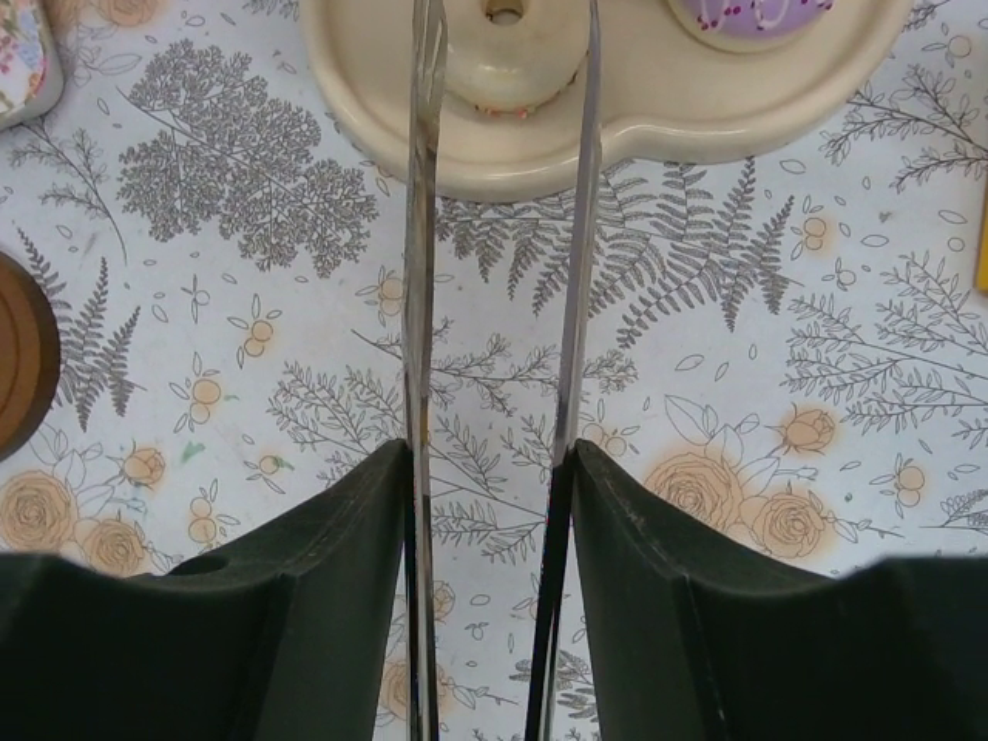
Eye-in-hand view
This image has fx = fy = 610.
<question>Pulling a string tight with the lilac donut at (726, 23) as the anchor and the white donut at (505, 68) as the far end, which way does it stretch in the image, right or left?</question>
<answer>Left</answer>
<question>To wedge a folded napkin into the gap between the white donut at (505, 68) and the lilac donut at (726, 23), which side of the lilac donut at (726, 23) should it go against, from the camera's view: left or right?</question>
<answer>Left</answer>
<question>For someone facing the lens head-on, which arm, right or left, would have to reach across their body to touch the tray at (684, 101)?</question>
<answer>Right</answer>
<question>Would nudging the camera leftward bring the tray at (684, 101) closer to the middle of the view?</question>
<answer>No</answer>
